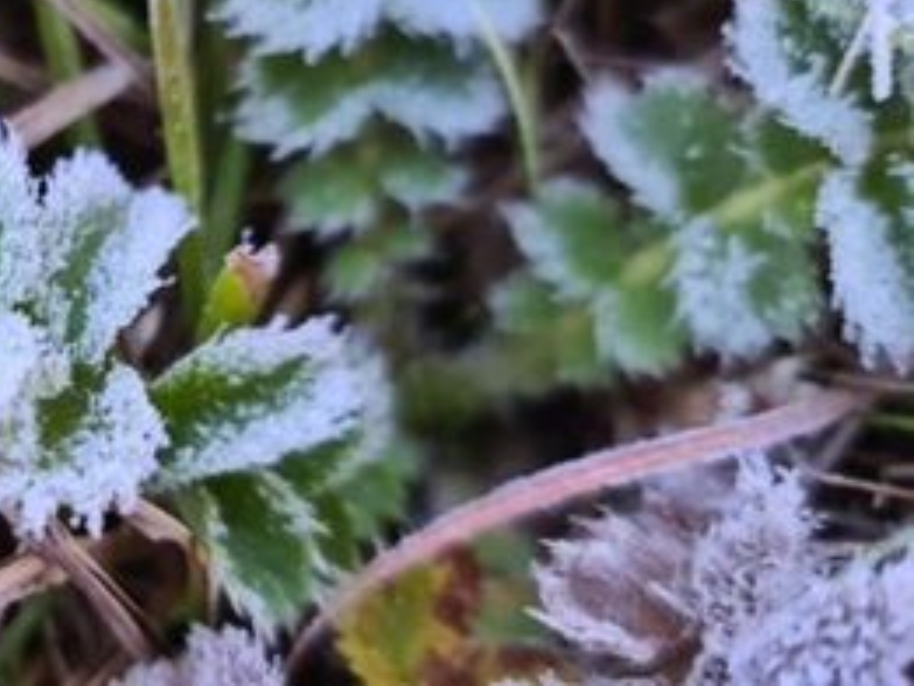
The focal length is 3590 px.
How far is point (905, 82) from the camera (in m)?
0.332
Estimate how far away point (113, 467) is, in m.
0.313
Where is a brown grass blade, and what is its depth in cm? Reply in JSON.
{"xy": [593, 477], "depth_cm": 33.6}
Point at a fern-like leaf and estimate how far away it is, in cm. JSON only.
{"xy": [264, 397], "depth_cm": 33.1}
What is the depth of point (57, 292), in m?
0.323
